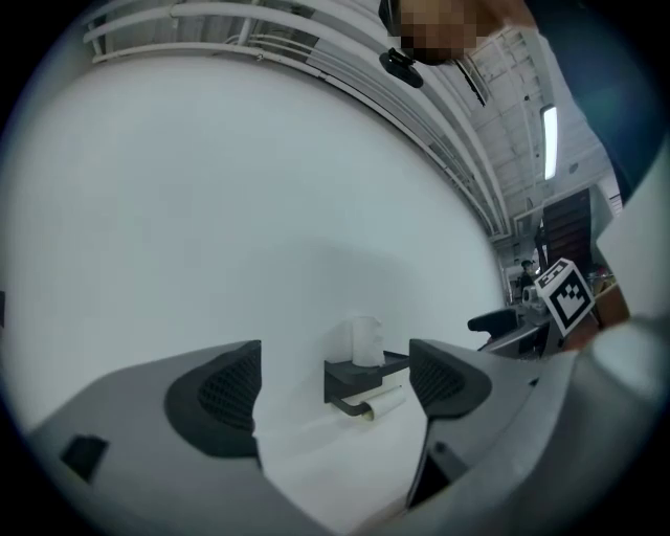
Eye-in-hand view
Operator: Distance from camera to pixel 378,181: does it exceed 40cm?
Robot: yes
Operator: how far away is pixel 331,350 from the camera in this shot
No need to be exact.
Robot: 31cm from the camera.
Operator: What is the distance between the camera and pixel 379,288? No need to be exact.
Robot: About 42cm from the camera.
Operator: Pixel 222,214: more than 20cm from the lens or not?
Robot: yes
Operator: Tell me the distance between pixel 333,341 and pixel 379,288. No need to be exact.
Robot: Close to 19cm.
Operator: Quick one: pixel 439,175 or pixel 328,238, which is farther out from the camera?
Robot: It would be pixel 439,175.
